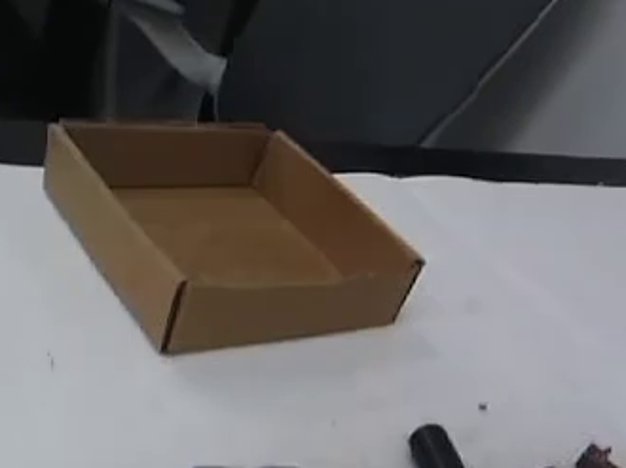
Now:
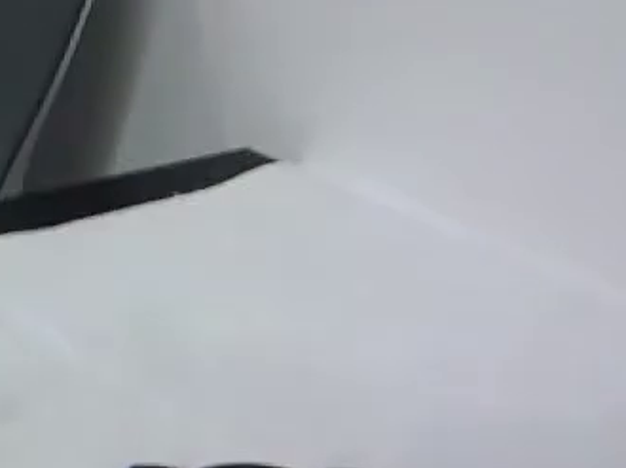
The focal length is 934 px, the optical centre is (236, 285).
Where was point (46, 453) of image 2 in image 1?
[507, 348]
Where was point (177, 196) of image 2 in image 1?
[603, 185]
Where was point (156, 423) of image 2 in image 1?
[593, 356]
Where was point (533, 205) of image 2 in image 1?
out of view
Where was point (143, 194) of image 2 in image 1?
[573, 175]
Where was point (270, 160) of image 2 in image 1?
out of view
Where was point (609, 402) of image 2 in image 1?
out of view
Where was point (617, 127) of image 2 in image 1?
out of view
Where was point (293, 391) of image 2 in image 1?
out of view
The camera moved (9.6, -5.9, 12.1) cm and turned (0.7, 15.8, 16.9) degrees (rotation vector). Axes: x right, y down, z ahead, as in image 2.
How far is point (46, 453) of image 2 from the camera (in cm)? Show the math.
Same point in image 1: (507, 348)
Lens distortion: small
Corrected for the turn = (507, 348) rotated by (-0.7, -15.8, -16.9) degrees = (254, 315)
Shift in x = 254 − 46 = 208 px
Pixels from centre = 254 − 236 = 18 px
Depth = (focal length × move right − pixels from centre × move ahead) / shift = (934 × 9.6 − 18 × 12.1) / 208 = (8966.4 − 217.8) / 208 = 8748.6 / 208 = 42.1 cm
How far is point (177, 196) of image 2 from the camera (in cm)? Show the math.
Same point in image 1: (603, 185)
Lens distortion: small
Corrected for the turn = (603, 185) rotated by (-0.7, -15.8, -16.9) degrees = (292, 142)
Shift in x = 292 − 177 = 115 px
Pixels from centre = 292 − 236 = 56 px
Depth = (focal length × move right − pixels from centre × move ahead) / shift = (934 × 9.6 − 56 × 12.1) / 115 = (8966.4 − 677.6) / 115 = 8288.8 / 115 = 72.1 cm
